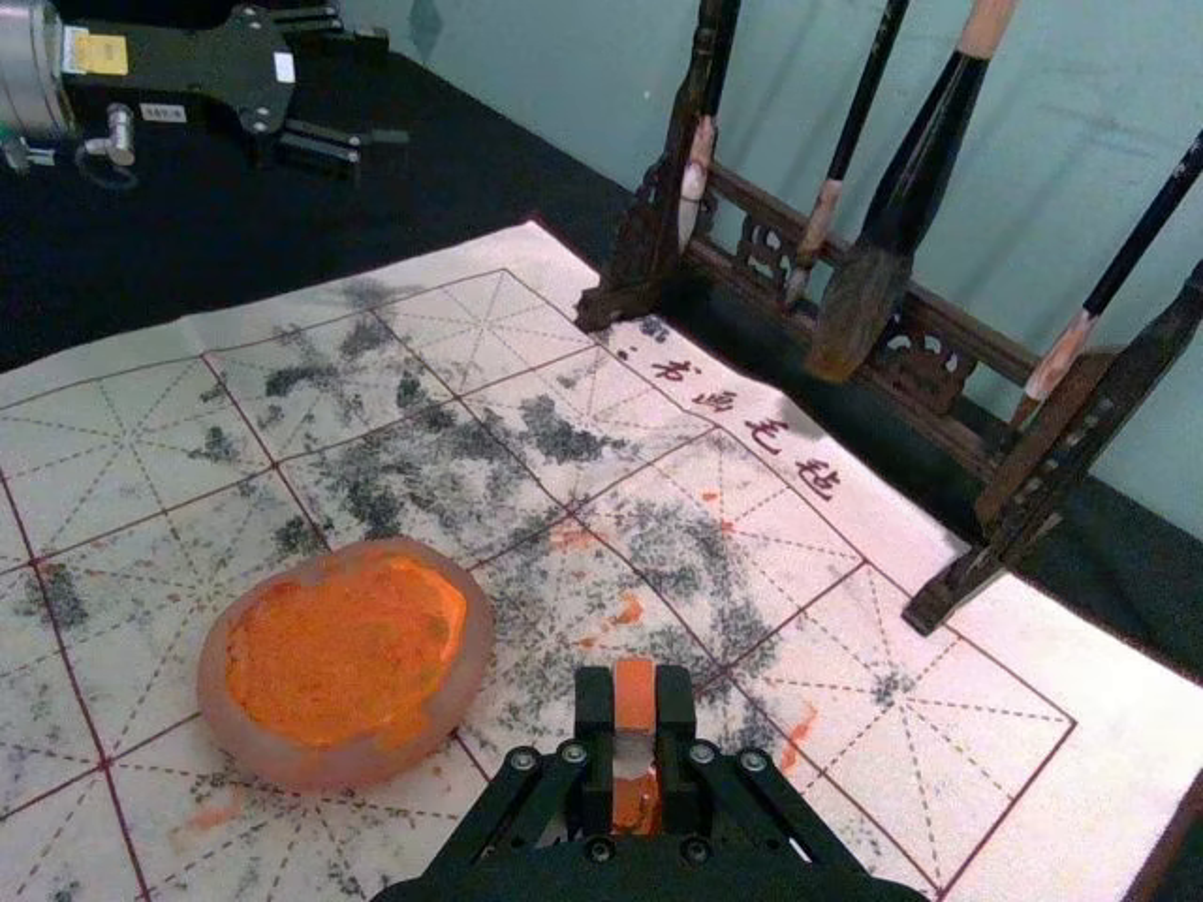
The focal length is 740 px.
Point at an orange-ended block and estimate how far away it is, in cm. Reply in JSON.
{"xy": [632, 671], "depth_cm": 15.3}
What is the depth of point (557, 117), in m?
0.649
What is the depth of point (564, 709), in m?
0.273
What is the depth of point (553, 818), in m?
0.121
